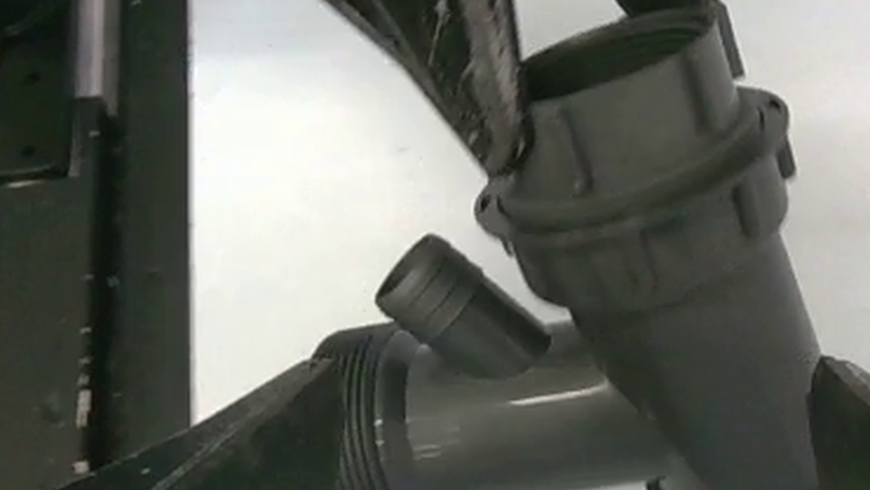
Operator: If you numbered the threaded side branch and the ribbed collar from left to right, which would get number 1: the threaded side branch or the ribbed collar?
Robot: the threaded side branch
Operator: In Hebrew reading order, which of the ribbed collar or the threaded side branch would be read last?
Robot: the threaded side branch
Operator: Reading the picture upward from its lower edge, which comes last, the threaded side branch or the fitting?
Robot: the fitting
